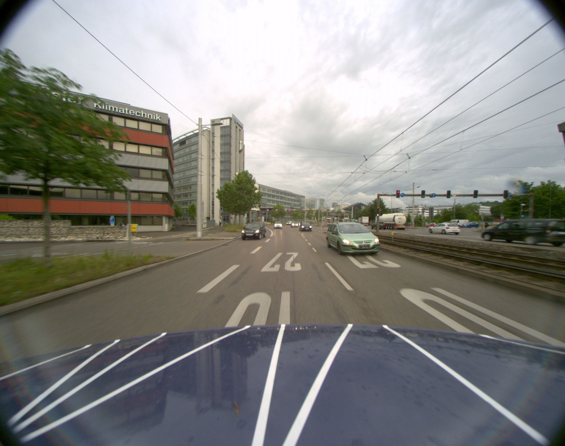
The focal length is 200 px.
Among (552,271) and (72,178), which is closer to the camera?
(72,178)

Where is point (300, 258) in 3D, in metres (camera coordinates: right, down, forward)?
(0.78, 1.56, 9.40)

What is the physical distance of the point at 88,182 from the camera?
5637 millimetres

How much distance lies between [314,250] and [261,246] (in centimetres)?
436

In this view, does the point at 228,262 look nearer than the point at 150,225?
Yes

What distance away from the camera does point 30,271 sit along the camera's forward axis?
5.52 m

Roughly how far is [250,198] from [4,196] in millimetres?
32458

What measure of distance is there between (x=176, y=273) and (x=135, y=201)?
33647 millimetres

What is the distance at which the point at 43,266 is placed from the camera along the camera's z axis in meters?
6.09

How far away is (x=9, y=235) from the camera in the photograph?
13.6 metres

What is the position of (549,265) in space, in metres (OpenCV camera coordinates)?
(10.51, 1.58, 7.84)

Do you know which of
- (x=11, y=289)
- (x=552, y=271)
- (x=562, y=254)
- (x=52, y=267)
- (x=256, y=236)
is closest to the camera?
(x=11, y=289)

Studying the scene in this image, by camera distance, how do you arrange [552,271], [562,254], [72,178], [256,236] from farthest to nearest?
[256,236] → [562,254] → [552,271] → [72,178]

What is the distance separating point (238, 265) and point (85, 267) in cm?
490

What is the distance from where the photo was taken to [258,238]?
18.7m

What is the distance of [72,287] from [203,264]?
4.03 metres

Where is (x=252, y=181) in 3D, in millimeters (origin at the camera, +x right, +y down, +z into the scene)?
(-5782, -8173, 36669)

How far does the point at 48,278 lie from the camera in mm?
5262

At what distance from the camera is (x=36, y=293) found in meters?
4.51

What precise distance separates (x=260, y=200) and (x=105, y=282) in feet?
103

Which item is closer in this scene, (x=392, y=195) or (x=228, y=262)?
(x=228, y=262)

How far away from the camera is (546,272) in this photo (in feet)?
22.3

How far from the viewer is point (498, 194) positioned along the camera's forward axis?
26.2 metres
